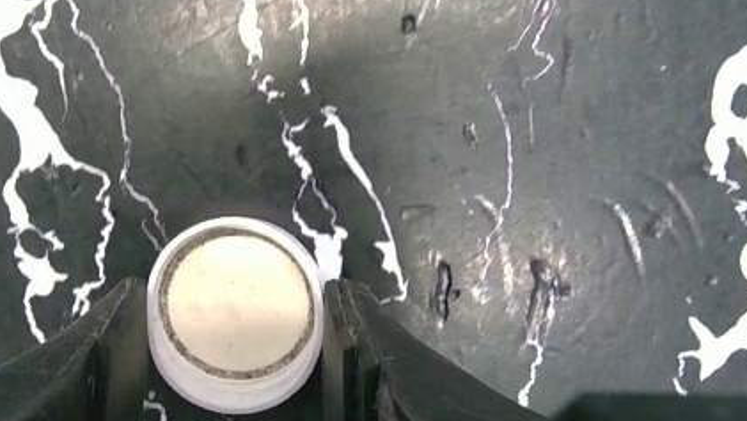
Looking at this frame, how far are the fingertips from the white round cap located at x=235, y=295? 0.5 in.
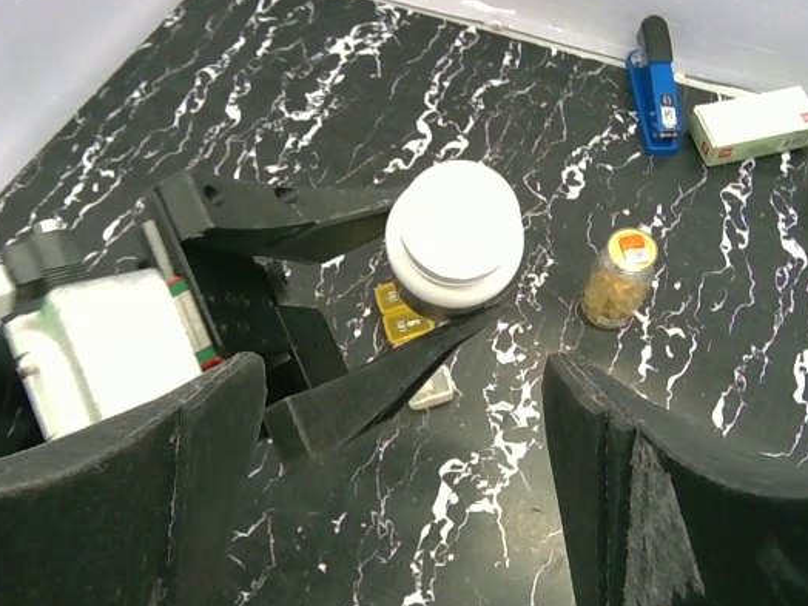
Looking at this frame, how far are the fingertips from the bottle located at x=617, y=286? 14.5 in.
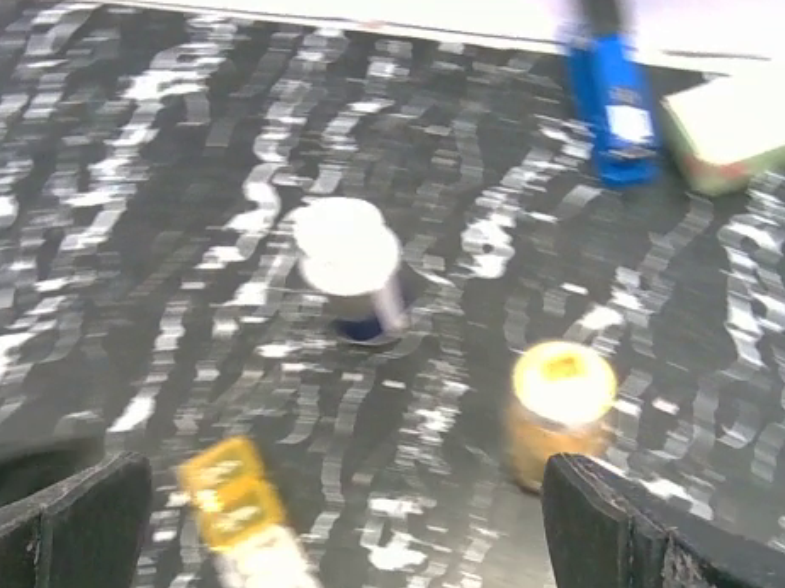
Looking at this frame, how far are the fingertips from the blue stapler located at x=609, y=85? 14.6 in.
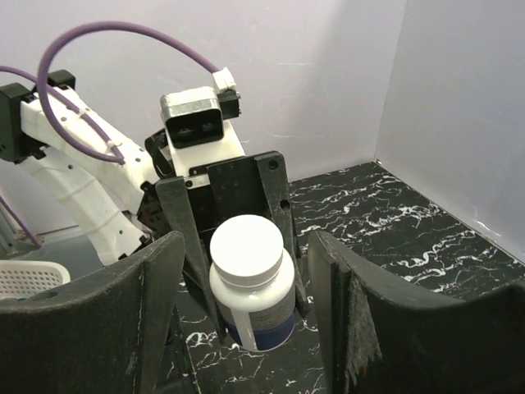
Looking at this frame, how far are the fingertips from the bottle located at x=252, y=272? 0.9 in.
